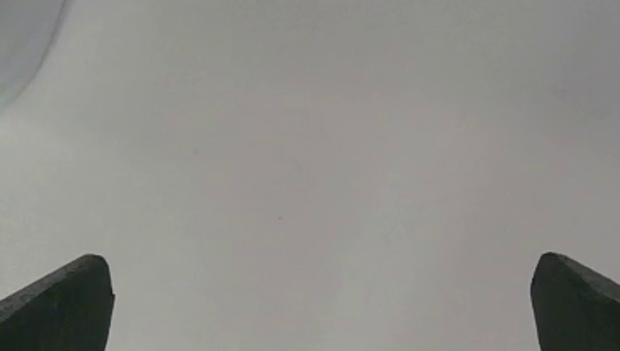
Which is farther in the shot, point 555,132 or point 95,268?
point 555,132

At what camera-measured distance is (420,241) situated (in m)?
0.32

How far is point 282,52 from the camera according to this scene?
0.32 meters

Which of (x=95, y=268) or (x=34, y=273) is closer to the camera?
(x=95, y=268)

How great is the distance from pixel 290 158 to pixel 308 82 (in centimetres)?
3.6

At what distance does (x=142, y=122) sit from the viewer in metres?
0.32

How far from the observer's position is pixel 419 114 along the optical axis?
12.73 inches

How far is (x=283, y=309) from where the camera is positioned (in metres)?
0.32

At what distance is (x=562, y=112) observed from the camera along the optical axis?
32.6 cm

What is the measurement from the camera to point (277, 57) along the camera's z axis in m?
0.32

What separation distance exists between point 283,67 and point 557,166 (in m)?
0.14

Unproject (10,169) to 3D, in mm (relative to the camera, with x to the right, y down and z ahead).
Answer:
(-134, -2, 316)

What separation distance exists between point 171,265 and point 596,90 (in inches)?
8.44

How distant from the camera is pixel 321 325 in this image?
321mm

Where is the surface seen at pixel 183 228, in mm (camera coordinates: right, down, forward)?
(-57, 24, 319)

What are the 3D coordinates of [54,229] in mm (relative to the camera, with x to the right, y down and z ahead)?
(-114, 25, 316)

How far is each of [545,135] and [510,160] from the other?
0.82 inches

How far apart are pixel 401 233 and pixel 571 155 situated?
0.293ft

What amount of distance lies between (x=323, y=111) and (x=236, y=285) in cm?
8.9

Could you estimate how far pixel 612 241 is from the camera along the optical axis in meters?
0.33
